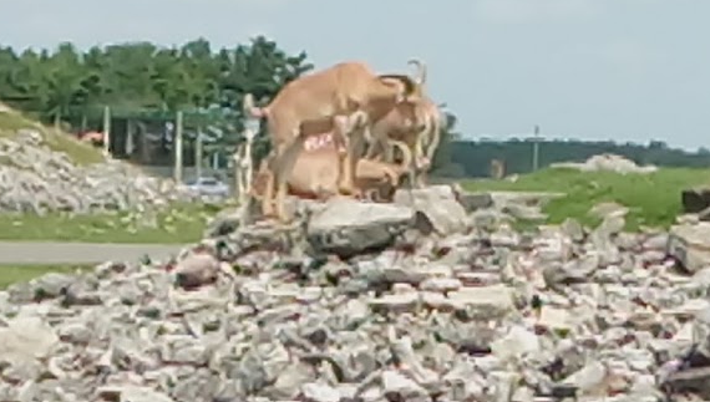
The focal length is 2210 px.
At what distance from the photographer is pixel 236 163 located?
102 ft

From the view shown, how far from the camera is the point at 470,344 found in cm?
1524

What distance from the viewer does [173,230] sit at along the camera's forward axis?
38.0m

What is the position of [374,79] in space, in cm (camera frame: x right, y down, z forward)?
(20, -124, 2239)

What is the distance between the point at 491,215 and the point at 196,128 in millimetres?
51918

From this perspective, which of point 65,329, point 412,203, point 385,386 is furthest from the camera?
point 412,203

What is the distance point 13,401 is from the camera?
47.1 feet

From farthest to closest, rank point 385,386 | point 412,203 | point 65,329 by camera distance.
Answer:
1. point 412,203
2. point 65,329
3. point 385,386

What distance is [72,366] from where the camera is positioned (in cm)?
1529

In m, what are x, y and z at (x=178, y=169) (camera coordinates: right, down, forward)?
(-5.01, -0.89, 63.00)

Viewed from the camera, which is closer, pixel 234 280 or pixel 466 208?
pixel 234 280

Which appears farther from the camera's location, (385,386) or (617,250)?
(617,250)

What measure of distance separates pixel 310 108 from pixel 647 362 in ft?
30.1

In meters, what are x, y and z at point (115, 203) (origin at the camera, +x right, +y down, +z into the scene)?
(-5.04, 0.05, 46.55)

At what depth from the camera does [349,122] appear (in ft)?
72.7

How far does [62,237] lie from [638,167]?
943 centimetres

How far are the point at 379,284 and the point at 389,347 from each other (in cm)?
231

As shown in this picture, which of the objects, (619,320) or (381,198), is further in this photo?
(381,198)

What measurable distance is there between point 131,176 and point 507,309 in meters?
36.2

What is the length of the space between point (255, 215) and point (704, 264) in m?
5.98

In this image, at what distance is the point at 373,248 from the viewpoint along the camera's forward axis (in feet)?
61.7

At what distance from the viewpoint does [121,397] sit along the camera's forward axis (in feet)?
45.5

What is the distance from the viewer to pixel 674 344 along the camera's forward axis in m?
14.5
